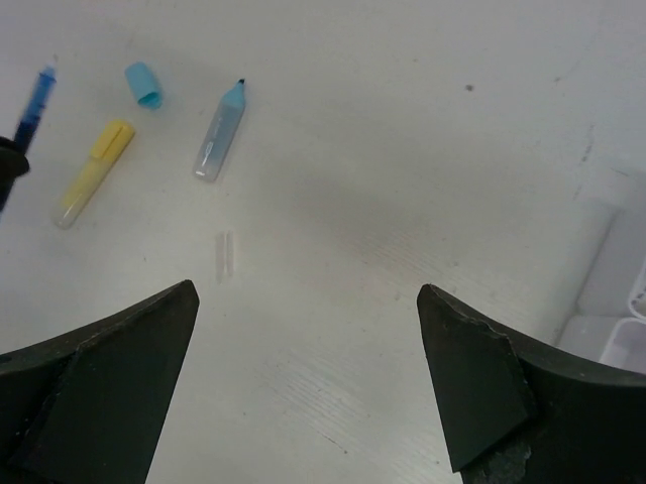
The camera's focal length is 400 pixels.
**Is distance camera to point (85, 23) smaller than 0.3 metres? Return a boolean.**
False

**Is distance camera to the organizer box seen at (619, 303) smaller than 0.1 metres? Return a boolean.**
False

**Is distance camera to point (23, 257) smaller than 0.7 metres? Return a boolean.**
True

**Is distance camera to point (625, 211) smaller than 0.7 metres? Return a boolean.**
True

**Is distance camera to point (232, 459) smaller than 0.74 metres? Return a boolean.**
True

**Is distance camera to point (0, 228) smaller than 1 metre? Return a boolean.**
True

